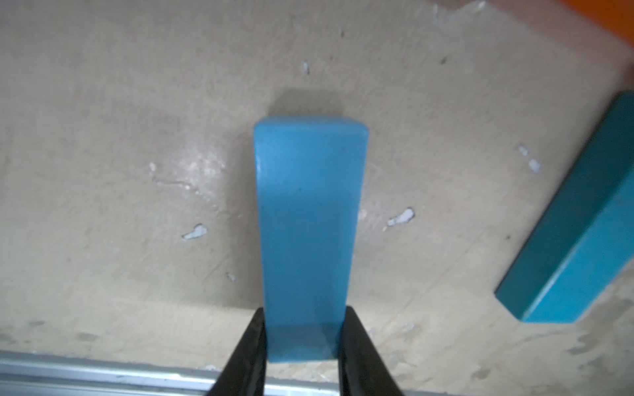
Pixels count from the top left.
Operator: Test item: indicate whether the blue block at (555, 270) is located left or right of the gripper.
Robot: right
